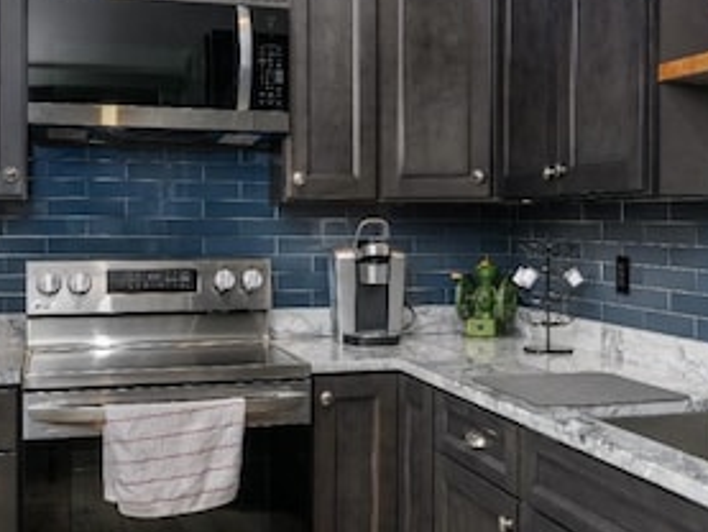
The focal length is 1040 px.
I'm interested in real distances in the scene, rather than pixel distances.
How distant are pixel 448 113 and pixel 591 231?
57 centimetres

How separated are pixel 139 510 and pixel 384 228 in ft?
4.38

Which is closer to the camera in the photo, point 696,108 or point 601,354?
point 696,108

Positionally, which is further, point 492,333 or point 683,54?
point 492,333

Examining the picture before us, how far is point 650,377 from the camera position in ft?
8.79

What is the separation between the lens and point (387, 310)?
3.31 metres

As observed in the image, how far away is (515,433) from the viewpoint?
227 cm

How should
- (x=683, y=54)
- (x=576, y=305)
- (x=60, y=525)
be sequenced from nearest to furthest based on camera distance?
(x=683, y=54)
(x=60, y=525)
(x=576, y=305)

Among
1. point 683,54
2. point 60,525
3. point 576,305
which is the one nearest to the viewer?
point 683,54

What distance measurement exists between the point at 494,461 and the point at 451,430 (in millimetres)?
283

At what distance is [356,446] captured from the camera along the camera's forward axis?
2954 millimetres

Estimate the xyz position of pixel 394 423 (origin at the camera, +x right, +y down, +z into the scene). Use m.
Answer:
(0.12, 0.44, 2.97)

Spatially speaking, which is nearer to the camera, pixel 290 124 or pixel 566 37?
pixel 566 37

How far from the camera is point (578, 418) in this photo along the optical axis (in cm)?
209

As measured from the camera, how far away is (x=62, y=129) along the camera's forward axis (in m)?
3.12

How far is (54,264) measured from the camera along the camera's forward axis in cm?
324

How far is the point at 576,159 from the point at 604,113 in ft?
0.61

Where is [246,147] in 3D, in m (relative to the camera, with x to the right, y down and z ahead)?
(-0.35, -0.39, 3.47)

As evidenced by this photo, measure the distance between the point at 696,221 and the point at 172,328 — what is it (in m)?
1.64

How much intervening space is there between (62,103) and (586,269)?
1622 millimetres

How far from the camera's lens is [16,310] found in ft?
10.9

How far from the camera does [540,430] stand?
2138 mm

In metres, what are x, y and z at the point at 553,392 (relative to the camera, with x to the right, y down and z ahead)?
(0.46, 0.29, 2.38)
